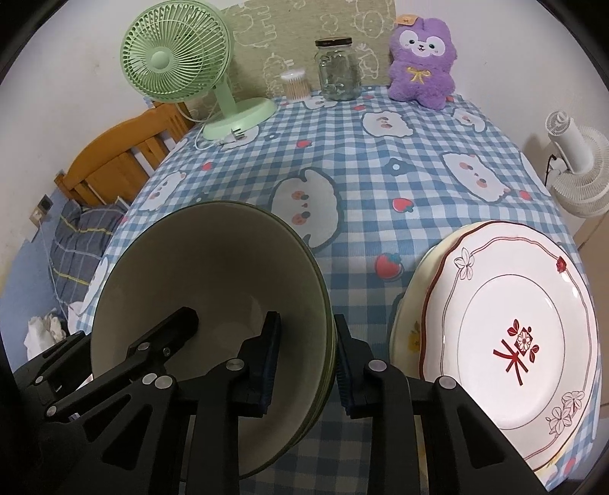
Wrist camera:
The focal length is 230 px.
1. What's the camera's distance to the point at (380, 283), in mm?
181
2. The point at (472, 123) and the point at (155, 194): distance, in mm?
579
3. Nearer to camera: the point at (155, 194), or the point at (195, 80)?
point at (195, 80)
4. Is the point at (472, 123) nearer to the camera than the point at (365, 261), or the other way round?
point at (365, 261)
